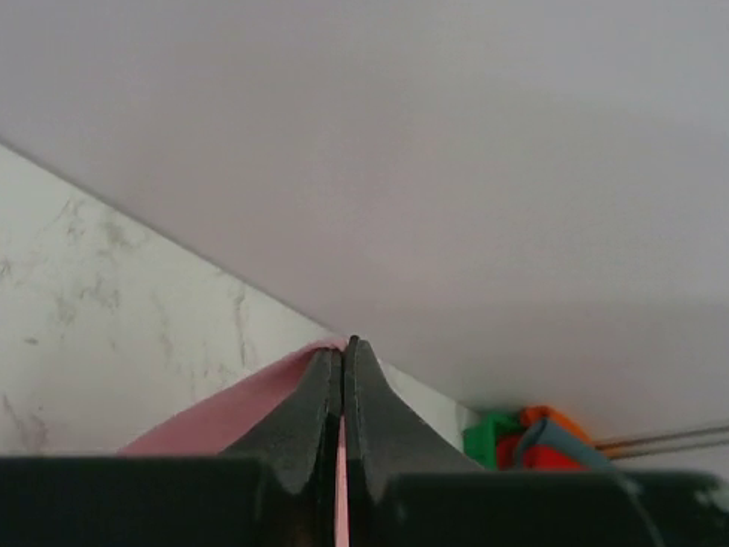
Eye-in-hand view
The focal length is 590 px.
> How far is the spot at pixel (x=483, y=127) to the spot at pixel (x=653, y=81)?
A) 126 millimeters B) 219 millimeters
A)
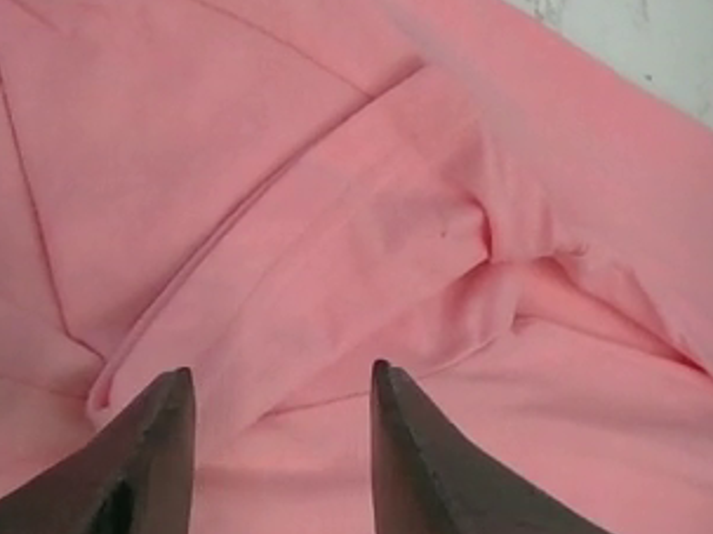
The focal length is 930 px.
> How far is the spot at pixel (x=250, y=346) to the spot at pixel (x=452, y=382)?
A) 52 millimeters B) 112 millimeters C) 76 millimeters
C)
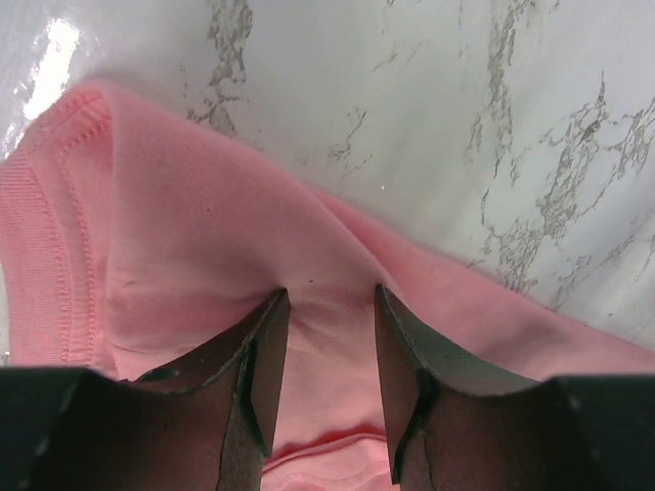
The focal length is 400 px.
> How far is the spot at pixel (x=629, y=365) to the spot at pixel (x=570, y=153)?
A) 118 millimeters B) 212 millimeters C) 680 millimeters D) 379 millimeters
B)
